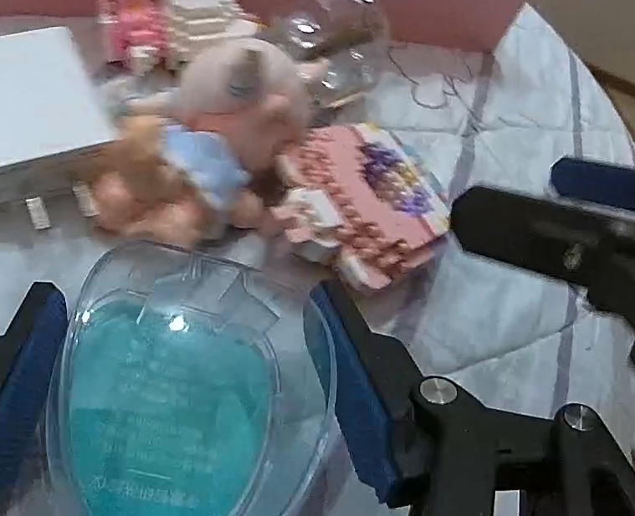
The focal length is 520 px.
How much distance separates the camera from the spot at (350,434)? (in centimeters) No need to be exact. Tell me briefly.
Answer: Its depth is about 9 centimetres.
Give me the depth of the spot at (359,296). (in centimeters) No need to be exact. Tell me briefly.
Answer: Close to 15 centimetres.
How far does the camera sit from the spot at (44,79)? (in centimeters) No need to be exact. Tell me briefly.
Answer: The spot at (44,79) sits about 12 centimetres away.
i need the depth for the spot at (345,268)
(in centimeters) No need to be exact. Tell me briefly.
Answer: The camera is 14 centimetres from the spot at (345,268).
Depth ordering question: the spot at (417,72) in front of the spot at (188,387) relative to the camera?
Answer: No
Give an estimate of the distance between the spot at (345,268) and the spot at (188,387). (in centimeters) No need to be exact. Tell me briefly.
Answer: Roughly 5 centimetres.
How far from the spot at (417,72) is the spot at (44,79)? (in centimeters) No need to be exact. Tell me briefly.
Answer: Just about 17 centimetres.
